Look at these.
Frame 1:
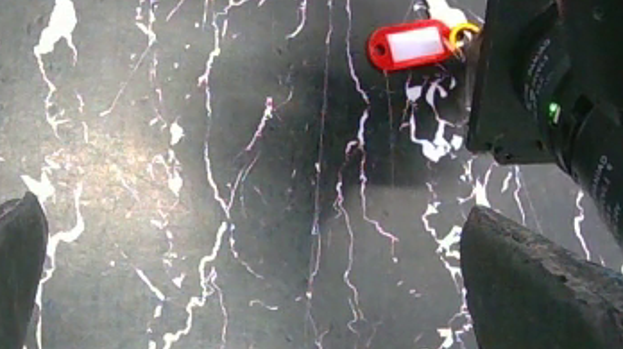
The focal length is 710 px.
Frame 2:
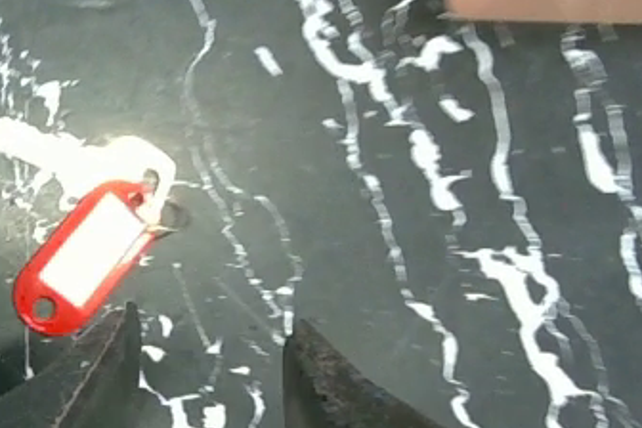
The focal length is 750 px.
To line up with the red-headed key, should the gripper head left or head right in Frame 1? Right
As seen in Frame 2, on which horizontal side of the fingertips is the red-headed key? Left
